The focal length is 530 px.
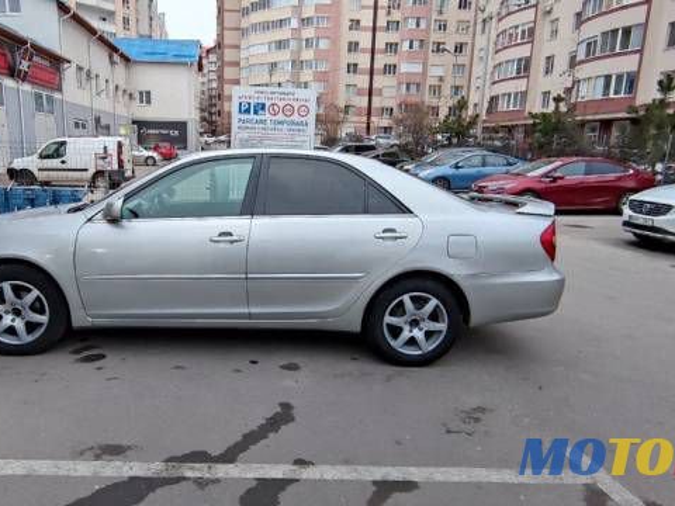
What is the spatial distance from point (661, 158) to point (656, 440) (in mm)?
18293

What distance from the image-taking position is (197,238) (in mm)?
3619

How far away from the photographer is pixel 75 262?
3.52 m

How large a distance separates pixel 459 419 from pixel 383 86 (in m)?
69.4

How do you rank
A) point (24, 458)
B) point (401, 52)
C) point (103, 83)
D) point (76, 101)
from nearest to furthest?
point (24, 458)
point (76, 101)
point (103, 83)
point (401, 52)

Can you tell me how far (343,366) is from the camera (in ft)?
13.0

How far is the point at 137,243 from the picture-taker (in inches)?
140

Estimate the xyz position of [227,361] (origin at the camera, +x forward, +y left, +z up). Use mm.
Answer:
(3857, 819, -804)

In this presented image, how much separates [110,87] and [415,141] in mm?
21274

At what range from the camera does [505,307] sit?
410 centimetres

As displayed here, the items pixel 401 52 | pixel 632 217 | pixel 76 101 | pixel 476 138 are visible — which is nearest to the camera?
pixel 632 217

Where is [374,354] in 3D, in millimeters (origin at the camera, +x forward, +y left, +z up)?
(4174, -264, -778)

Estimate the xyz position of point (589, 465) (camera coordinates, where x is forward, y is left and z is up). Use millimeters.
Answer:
(3033, -1284, -1108)

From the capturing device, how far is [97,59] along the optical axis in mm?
32637

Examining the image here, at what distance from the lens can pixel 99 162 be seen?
1575cm

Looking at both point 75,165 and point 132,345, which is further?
point 75,165

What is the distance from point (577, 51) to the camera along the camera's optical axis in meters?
37.0

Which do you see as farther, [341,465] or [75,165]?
[75,165]

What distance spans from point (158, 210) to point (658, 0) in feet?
114

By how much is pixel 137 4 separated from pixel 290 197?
255ft

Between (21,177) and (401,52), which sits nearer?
(21,177)

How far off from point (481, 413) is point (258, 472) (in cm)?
152

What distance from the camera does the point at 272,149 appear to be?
3953 millimetres
